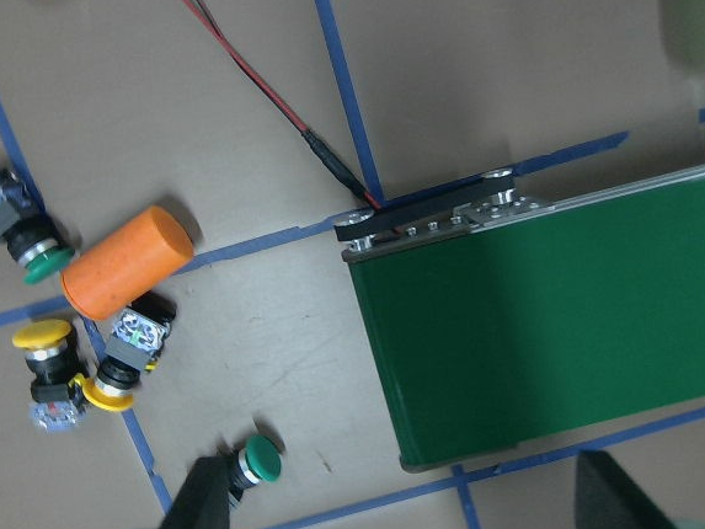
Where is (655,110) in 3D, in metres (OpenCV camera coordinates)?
(0.216, -0.111, 0.407)

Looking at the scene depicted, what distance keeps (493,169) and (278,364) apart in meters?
0.22

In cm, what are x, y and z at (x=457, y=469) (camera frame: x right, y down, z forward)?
(8.7, 17.1, 47.6)

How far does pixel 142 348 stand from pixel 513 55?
341mm

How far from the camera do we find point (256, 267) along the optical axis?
1.417 ft

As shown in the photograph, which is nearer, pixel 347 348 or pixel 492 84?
pixel 492 84

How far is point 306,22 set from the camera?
1.276ft

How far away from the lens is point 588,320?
14.39 inches

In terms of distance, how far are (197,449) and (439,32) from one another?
0.37 meters

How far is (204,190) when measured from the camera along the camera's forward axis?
1.368ft

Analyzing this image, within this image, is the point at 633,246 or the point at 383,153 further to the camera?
the point at 383,153

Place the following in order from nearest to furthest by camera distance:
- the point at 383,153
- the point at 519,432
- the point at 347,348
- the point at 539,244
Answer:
1. the point at 539,244
2. the point at 519,432
3. the point at 383,153
4. the point at 347,348

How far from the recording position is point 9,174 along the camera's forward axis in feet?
1.34

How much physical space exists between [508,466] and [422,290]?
210 mm

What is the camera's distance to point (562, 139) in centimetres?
41.1

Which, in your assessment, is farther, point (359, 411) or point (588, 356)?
point (359, 411)

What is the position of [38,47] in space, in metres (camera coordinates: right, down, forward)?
(-0.215, -0.149, 0.389)

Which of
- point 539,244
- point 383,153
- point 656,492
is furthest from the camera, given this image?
point 656,492

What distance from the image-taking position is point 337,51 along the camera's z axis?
39.4 centimetres

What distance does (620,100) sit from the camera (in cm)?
40.5

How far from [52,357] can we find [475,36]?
38.5cm

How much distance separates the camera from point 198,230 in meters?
0.42

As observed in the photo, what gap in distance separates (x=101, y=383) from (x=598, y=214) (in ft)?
1.21
